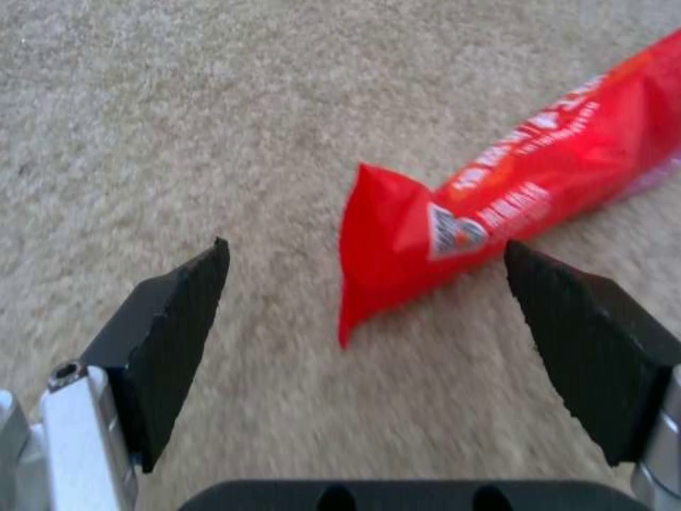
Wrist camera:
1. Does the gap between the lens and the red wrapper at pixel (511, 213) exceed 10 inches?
No.
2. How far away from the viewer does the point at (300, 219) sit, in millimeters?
153 millimeters.
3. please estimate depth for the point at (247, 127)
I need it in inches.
7.1 inches.
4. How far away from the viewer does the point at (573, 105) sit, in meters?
0.162 meters.
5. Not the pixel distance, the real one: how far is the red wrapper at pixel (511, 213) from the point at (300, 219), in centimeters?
8.8 centimeters.
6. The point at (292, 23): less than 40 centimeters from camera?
Yes.
